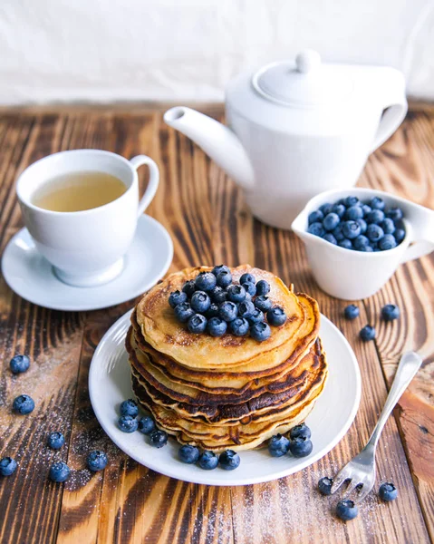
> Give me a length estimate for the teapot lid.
I make the teapot lid about 3.3 inches.
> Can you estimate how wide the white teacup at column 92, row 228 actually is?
3.8 inches or so.
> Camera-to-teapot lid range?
Close to 28.9 inches.
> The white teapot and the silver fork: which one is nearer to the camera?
Looks like the silver fork.
